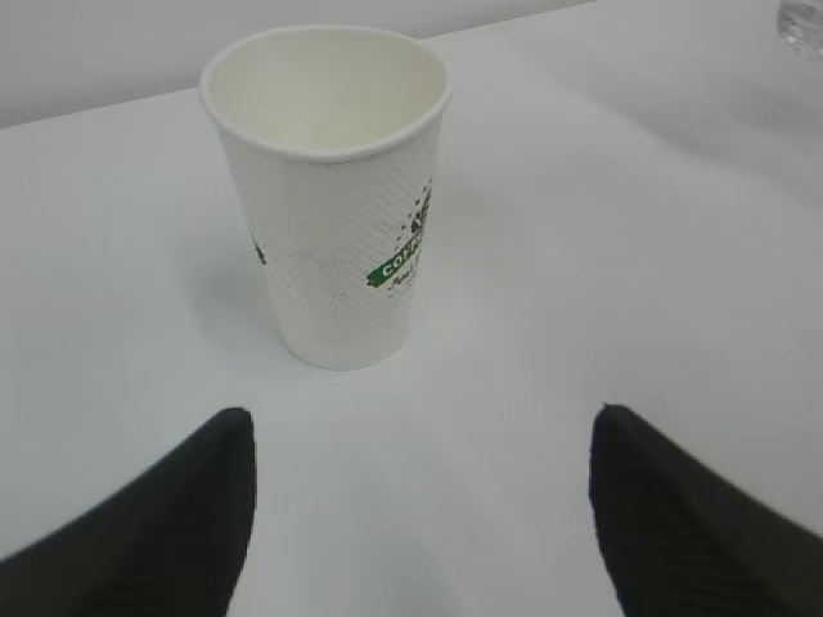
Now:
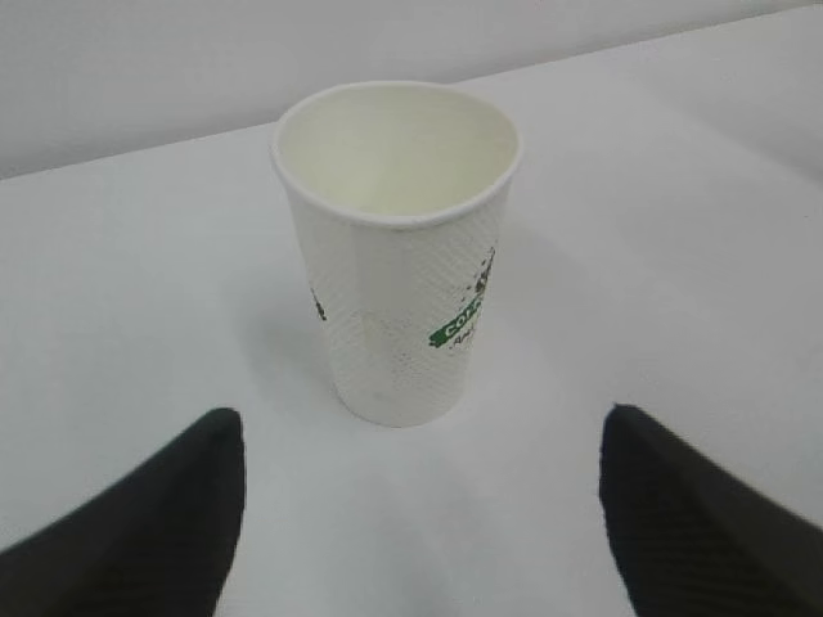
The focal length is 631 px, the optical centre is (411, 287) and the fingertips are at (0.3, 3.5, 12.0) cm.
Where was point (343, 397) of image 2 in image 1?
[288, 342]
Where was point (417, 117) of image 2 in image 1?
[350, 62]
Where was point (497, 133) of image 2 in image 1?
[425, 72]
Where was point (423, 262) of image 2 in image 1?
[355, 198]
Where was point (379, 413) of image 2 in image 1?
[324, 357]
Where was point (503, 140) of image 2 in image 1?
[432, 78]
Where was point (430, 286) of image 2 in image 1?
[363, 223]
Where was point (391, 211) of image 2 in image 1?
[322, 147]
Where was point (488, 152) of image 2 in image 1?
[416, 90]
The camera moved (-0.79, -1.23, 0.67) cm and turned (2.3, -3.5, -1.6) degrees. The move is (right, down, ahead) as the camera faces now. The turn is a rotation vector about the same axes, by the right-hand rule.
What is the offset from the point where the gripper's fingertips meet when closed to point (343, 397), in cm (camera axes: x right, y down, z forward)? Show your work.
Match in image 1: (288, 342)
Lens distortion: small
With the camera's turn undone = (288, 342) rotated by (-2.3, 3.5, 1.6) degrees = (325, 364)
Parallax in y = 364 - 397 = -33 px
Pixels from centre = 364 - 287 = 77 px
Depth = (focal length * move down - pixels from centre * move ahead) / parallax = (631 * (-1.23) - 77 * 0.67) / (-33) = (-776.13 - 51.59) / (-33) = -827.72 / (-33) = 25.1 cm
Right of the camera = (x - centre x) * depth / focal length = (343 - 411) * 25.1 / 631 = -2.7 cm
Down from the camera = (y - centre y) * depth / focal length = (397 - 287) * 25.1 / 631 = 4.4 cm
From the fingertips = (right, down, depth) - fingertips = (-2.7, 4.4, 25.1) - (0.3, 3.5, 12.0) = (-3.0, 0.9, 13.1) cm
Would the fingertips close on that exact spot? no
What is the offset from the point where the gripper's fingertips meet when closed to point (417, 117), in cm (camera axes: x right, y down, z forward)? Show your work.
Match in image 1: (350, 62)
Lens distortion: small
With the camera's turn undone = (350, 62) rotated by (-2.3, 3.5, 1.6) degrees = (395, 90)
Parallax in y = 90 - 117 = -27 px
Pixels from centre = 90 - 287 = -197 px
Depth = (focal length * move down - pixels from centre * move ahead) / parallax = (631 * (-1.23) - (-197) * 0.67) / (-27) = (-776.13 - (-131.99)) / (-27) = -644.14 / (-27) = 23.9 cm
Right of the camera = (x - centre x) * depth / focal length = (417 - 411) * 23.9 / 631 = 0.2 cm
Down from the camera = (y - centre y) * depth / focal length = (117 - 287) * 23.9 / 631 = -6.4 cm
From the fingertips = (right, down, depth) - fingertips = (0.2, -6.4, 23.9) - (0.3, 3.5, 12.0) = (-0.1, -9.9, 11.9) cm
Would the fingertips close on that exact spot? no
